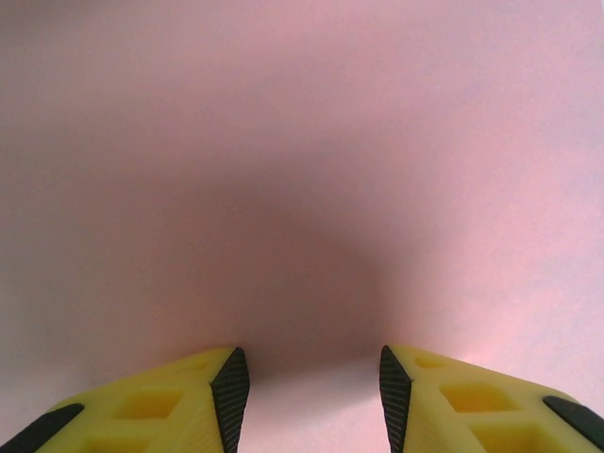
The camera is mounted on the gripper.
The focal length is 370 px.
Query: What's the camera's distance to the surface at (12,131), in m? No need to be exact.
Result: about 0.08 m
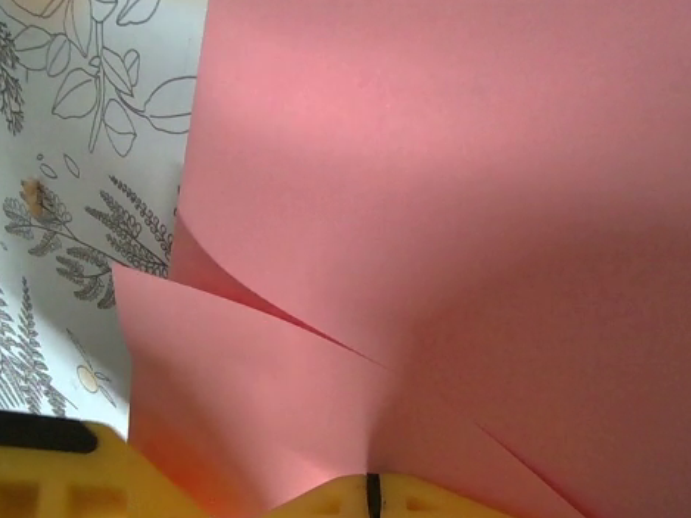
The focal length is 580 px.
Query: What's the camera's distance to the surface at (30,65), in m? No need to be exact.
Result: about 0.12 m
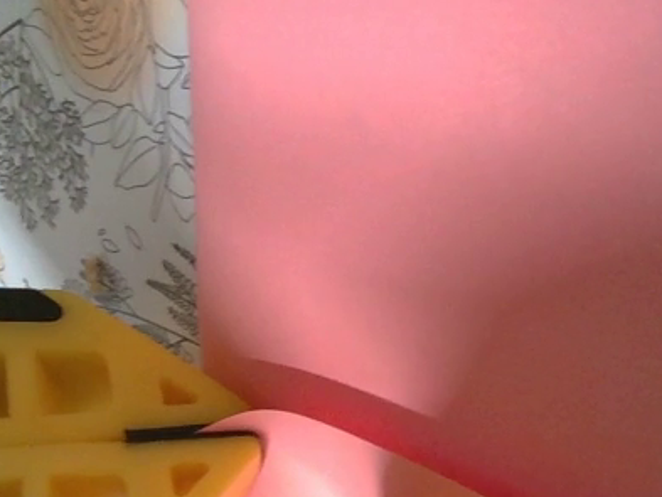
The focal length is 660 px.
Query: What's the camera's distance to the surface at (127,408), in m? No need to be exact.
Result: about 0.10 m
